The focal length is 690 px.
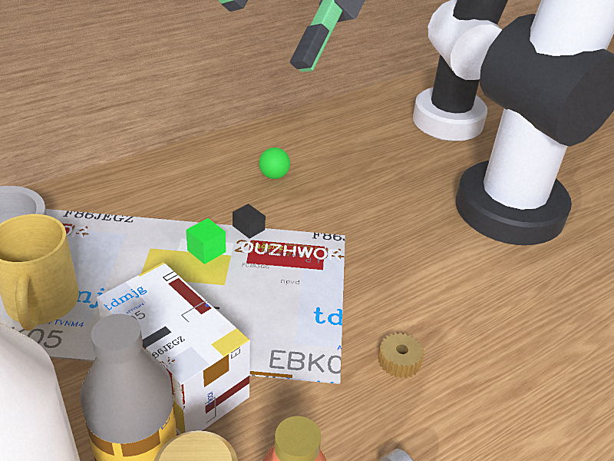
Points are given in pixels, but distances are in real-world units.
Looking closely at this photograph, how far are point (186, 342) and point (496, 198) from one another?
16.79 inches

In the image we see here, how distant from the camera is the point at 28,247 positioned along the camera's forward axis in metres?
0.690

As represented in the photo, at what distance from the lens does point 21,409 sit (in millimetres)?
319

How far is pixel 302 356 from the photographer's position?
65.9 centimetres

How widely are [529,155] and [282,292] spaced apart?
310 mm

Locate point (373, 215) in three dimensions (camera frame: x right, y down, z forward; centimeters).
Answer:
(8.0, -1.8, 83.3)

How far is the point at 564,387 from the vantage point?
0.653 m

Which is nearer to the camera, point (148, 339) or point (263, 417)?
point (148, 339)

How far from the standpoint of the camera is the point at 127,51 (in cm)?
287.9

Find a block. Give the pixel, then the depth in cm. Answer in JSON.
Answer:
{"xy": [249, 220], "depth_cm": 77.5}

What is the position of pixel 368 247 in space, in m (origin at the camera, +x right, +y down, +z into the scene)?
(0.070, 0.019, 0.789)

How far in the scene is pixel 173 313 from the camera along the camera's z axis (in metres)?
0.584

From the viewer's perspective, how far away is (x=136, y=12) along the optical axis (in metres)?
3.179

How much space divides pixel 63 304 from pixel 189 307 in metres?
0.160

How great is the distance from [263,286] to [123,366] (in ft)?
1.003

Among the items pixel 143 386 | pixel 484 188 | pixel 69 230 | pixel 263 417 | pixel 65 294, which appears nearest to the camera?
pixel 143 386

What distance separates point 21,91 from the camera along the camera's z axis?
258.6cm

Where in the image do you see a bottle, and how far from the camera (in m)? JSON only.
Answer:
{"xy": [126, 394], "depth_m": 0.436}

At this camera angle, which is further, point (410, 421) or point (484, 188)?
point (484, 188)
